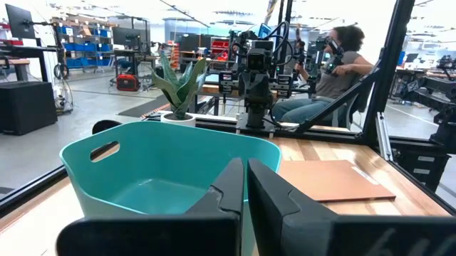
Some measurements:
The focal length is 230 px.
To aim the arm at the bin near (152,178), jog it 16.5 centimetres to the left and 19.4 centimetres down.
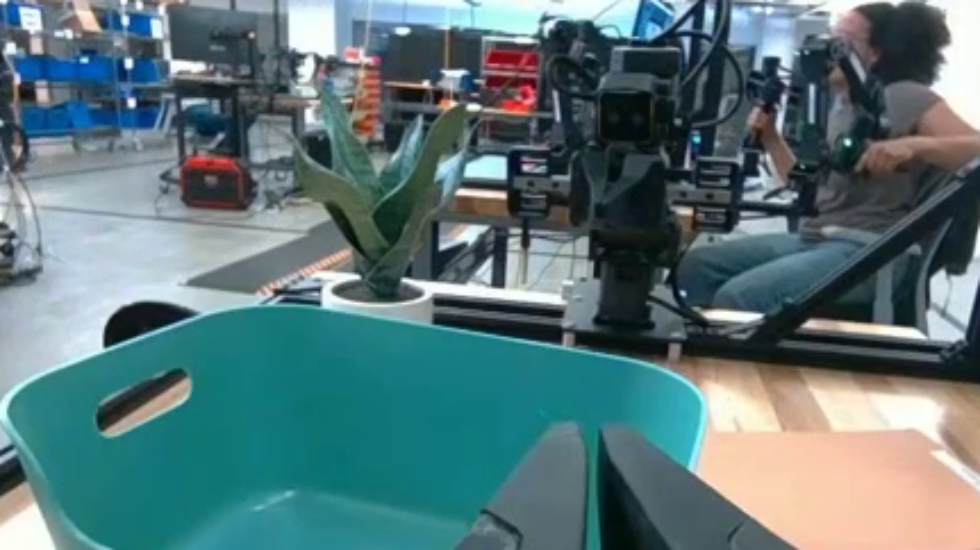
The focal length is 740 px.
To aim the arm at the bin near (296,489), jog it 16.5 centimetres to the left and 19.4 centimetres down.
